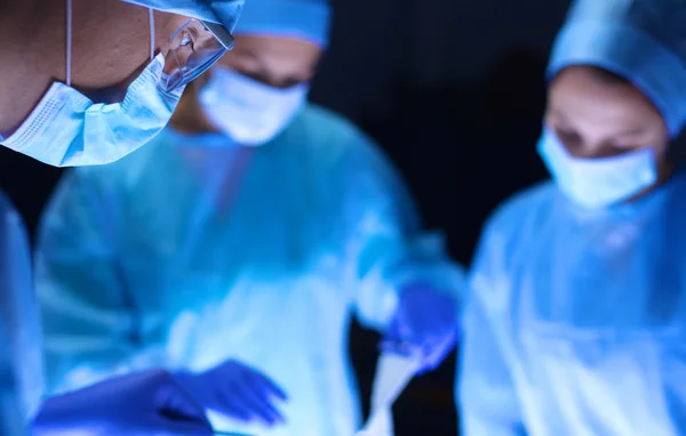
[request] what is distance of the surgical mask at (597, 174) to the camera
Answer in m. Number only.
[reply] 1.32
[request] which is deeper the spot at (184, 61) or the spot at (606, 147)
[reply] spot at (606, 147)
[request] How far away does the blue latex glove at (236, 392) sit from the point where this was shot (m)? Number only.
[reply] 1.18
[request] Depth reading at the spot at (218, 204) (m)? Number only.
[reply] 1.45
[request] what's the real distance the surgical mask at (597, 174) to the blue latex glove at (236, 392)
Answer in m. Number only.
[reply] 0.53
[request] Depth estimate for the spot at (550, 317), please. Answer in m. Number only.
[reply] 1.35
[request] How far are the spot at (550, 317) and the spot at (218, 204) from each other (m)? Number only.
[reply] 0.48
